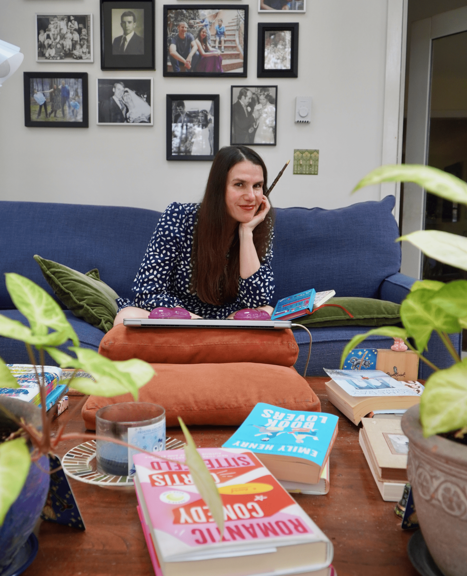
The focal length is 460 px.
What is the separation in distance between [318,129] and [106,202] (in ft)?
4.04

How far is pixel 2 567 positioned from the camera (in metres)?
0.38

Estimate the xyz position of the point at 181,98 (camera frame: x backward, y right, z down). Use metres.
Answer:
(-2.49, -0.28, -1.02)

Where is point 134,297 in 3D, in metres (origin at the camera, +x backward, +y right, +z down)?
(-1.83, -0.39, 0.04)

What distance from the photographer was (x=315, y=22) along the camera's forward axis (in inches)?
96.7

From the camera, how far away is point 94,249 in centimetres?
208

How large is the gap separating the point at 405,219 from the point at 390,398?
8.21 ft

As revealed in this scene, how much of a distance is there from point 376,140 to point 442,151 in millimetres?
839

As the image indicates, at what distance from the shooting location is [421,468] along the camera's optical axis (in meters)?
0.35

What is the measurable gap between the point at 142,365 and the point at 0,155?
8.80 feet

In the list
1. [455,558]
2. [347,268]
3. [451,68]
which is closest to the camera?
[455,558]

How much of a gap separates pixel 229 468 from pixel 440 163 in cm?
316

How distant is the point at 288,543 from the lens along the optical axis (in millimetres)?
363

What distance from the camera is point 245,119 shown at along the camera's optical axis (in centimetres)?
250

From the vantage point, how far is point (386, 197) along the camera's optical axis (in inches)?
89.0

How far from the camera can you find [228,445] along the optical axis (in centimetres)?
60

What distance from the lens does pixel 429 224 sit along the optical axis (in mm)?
3148

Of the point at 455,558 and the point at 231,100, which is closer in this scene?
the point at 455,558

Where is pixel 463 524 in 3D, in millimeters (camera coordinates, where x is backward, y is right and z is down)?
(-328, 163, 167)

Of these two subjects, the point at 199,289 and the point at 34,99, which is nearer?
the point at 199,289

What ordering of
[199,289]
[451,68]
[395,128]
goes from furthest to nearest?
[451,68] > [395,128] > [199,289]

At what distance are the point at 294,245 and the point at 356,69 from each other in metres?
1.10
